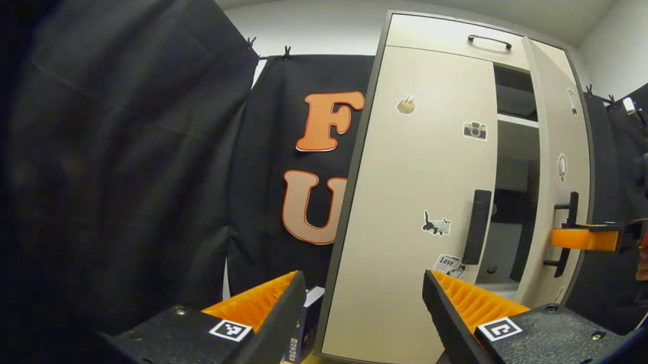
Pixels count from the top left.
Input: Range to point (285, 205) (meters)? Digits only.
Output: 0.992
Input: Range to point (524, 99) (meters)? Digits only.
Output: 0.460
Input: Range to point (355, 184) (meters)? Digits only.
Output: 0.421
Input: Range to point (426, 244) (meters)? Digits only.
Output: 0.373
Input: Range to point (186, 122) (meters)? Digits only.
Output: 0.773
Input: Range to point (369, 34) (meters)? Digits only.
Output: 1.406
